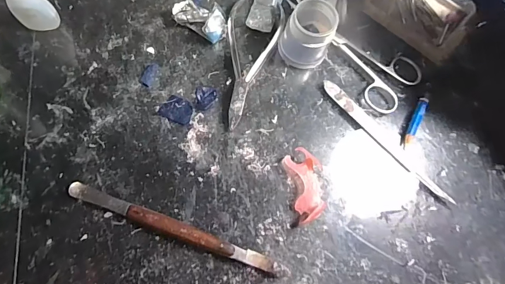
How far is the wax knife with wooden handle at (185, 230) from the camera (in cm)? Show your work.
Opposite edges: (68, 189), (279, 270)
Physical span across the view ≈ 17.0 cm
Span in the image = √((279 − 68)² + (270 − 189)²) = 226 px
Focal length ≈ 350 px
Distance = focal length × physical span / span in the image = 350 × 17.0 / 226 = 26.3 cm
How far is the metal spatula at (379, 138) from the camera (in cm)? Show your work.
Opposite edges: (323, 81), (451, 205)
Physical span across the view ≈ 15.0 cm
Span in the image = √((451 − 323)² + (205 − 81)²) = 178 px
Distance = focal length × physical span / span in the image = 350 × 15.0 / 178 = 29.5 cm
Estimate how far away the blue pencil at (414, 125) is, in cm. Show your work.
Opposite edges: (426, 96), (403, 147)
Physical span across the view ≈ 4.7 cm
Span in the image = √((426 − 403)² + (147 − 96)²) = 56 px
Distance = focal length × physical span / span in the image = 350 × 4.7 / 56 = 29.4 cm
